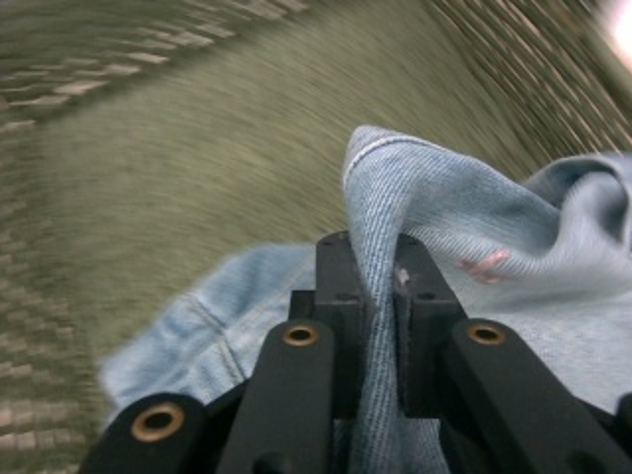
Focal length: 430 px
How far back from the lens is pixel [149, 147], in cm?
25.2
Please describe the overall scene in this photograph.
A black gripper is holding a piece of light blue denim fabric, which is pinched between its two jaws and folded upward. Beneath it lies a green surface with a patterned border of lighter markings. The background appears blurred, as though the camera were in motion.
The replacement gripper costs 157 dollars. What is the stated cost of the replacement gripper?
The replacement gripper costs 157 dollars.
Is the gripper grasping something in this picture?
Yes, it is.
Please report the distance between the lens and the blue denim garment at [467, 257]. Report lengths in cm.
14.2
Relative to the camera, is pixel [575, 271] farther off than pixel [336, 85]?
no
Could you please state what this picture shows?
The picture shows a black two-jawed gripper holding light blue denim fabric above a green, patterned surface.
